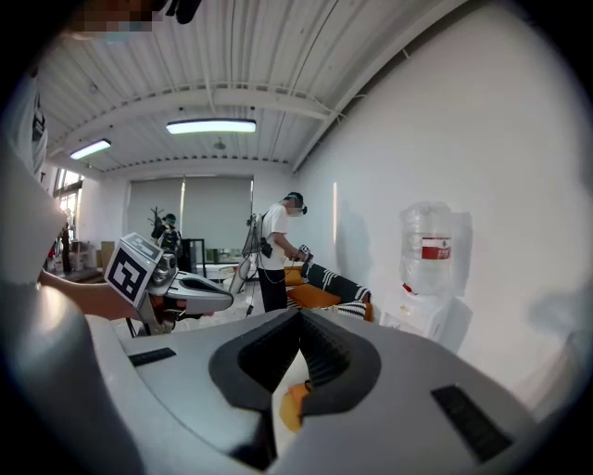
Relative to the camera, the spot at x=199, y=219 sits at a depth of 279.0 centimetres.
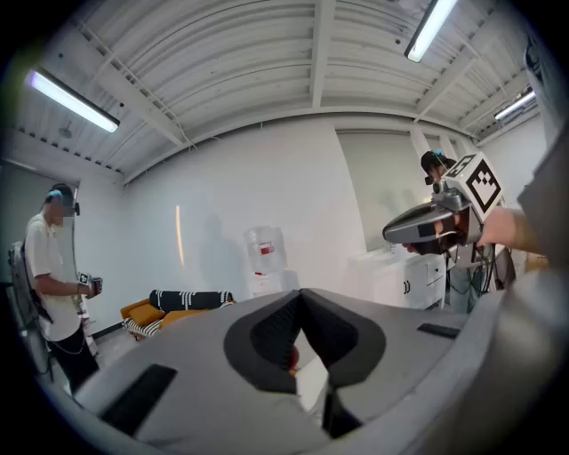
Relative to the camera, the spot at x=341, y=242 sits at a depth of 141.6 centimetres.
